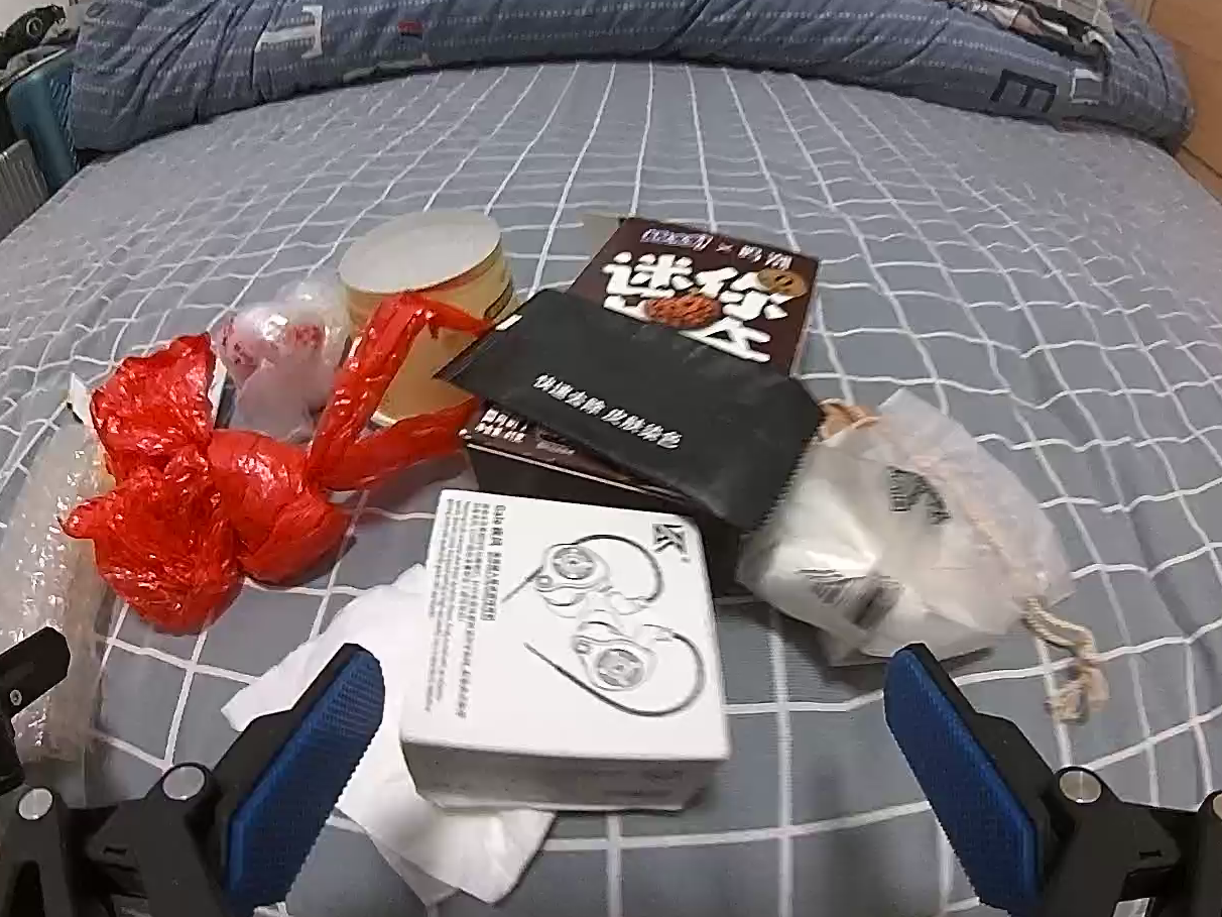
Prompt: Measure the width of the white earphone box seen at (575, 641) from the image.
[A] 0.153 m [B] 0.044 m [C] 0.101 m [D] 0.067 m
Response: [D]

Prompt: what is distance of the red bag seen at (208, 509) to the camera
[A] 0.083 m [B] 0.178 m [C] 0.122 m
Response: [B]

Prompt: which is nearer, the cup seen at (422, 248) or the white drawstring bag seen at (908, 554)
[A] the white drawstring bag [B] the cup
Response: [A]

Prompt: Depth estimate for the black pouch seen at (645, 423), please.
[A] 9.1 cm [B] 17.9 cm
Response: [B]

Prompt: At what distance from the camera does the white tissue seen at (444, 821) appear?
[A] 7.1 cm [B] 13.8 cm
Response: [B]

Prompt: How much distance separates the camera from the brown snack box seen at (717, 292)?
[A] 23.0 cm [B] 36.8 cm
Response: [A]

